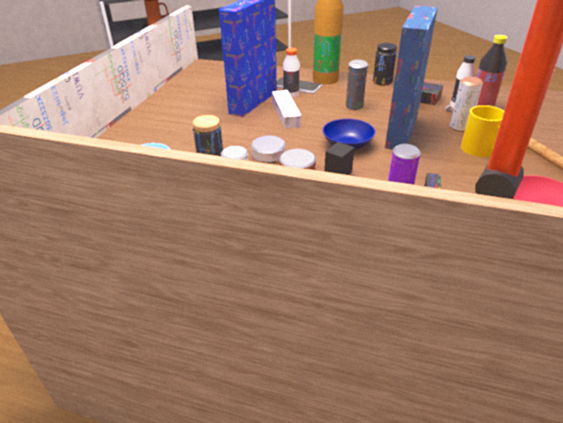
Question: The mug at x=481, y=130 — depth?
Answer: 1.077 metres

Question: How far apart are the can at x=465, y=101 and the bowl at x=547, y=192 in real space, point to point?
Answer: 0.319 metres

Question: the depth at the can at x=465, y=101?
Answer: 1.166 metres

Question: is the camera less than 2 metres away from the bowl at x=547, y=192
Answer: yes

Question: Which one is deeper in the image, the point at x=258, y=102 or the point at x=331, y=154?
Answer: the point at x=258, y=102

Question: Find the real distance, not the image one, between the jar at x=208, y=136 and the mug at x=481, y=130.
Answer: 0.649 metres

